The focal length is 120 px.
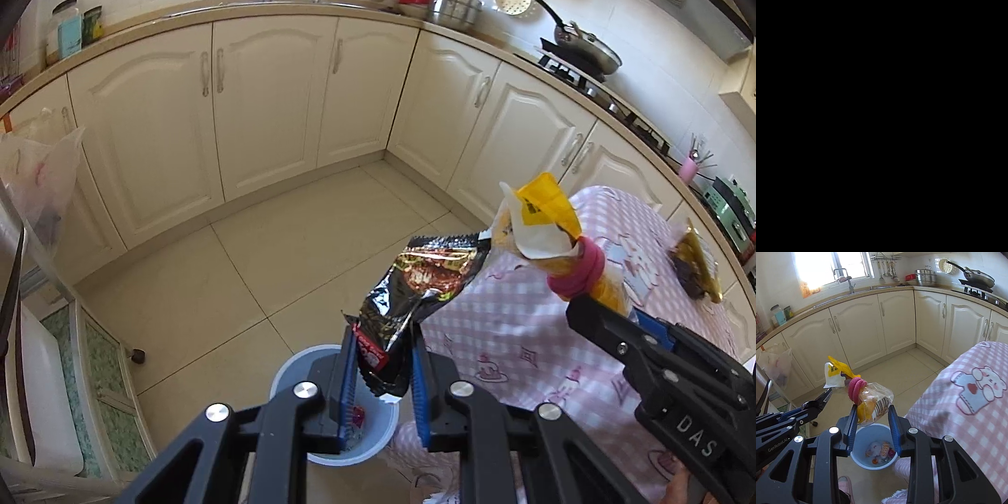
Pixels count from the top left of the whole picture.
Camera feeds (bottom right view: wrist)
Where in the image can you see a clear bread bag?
(873, 403)

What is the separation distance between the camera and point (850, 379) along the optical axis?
0.13 meters

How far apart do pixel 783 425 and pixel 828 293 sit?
60.56 inches

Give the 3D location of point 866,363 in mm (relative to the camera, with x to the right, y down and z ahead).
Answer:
(-162, -159, 1265)

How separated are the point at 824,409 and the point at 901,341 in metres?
1.09

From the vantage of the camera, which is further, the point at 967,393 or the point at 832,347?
the point at 832,347

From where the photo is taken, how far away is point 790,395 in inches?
38.16

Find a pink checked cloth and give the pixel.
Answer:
[989,407]

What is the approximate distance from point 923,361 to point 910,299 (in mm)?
707

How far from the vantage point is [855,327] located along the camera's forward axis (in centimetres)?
96.6

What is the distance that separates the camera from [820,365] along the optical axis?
999 mm

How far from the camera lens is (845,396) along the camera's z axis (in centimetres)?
109.2

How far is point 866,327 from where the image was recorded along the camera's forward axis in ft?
3.33

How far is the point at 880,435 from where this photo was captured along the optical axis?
2.178 feet

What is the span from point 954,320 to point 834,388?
1.07 meters

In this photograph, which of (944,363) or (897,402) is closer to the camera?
(897,402)

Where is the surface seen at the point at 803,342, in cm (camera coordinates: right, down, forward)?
(-63.7, -29.1, 79.2)

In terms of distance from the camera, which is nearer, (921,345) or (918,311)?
(918,311)

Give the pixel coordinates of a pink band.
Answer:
[854, 390]

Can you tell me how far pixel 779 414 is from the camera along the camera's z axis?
0.406ft

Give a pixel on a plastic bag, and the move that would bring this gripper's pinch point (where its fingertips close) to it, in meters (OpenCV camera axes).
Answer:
(778, 366), offset (-0.770, -0.124, 0.518)
